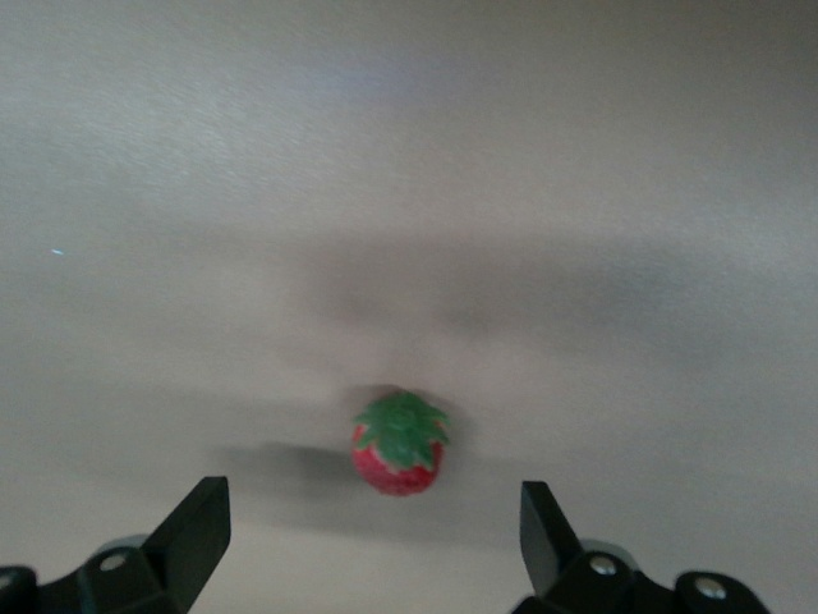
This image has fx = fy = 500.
Prompt: Tell me the distance from the camera to the berry. Report lengths in mm. Leave out the unit.
Response: 151

